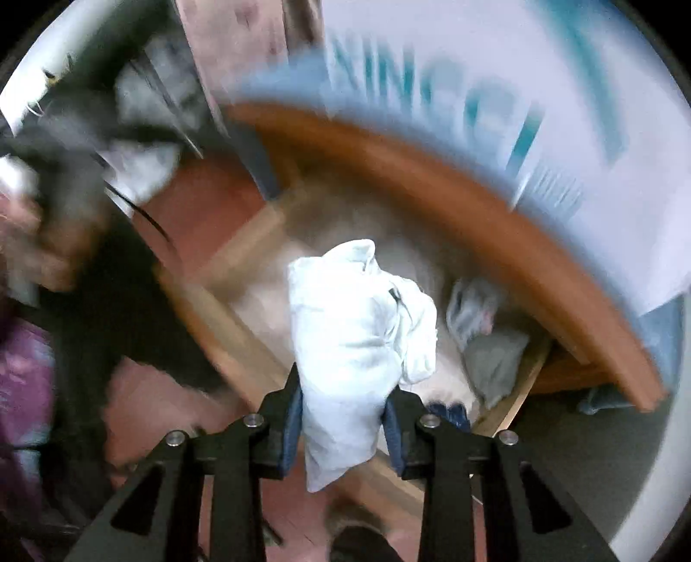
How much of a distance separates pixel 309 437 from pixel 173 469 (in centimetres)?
6.2

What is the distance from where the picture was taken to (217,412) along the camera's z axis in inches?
29.61

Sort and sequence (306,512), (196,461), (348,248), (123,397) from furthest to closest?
(123,397) → (306,512) → (348,248) → (196,461)

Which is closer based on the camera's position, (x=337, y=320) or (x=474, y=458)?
(x=474, y=458)

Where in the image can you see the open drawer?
(225, 333)

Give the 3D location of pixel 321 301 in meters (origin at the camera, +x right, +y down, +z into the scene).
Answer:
(-0.008, 0.001, 0.103)

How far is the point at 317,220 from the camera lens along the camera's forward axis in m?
0.39

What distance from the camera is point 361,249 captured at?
0.12m

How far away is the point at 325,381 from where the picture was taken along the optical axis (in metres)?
0.10

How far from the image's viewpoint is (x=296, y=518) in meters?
0.61

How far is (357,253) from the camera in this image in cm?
12.0

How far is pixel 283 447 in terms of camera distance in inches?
2.79

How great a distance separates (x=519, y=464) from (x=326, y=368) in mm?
76

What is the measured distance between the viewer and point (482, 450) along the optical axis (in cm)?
6.4

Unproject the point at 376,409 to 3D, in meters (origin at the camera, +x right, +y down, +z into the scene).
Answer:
(0.014, 0.044, 0.098)

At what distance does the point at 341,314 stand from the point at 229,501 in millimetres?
75

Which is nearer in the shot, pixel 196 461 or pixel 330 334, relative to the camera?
pixel 196 461

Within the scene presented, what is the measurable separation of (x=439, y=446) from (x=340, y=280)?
0.07 metres
